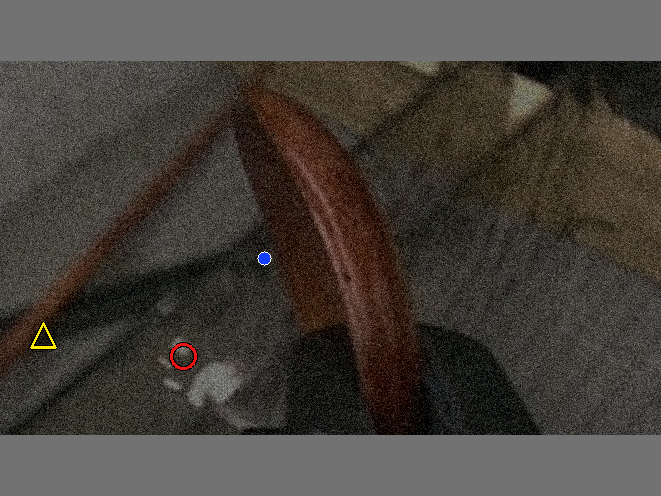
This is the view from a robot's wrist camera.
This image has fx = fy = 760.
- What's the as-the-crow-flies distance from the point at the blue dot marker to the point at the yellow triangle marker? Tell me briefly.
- Just about 113 mm.
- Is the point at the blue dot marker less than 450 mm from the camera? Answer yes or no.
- Yes.
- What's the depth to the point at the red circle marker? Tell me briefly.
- Estimated at 184 mm.
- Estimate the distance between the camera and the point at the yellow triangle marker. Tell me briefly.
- 262 mm from the camera.
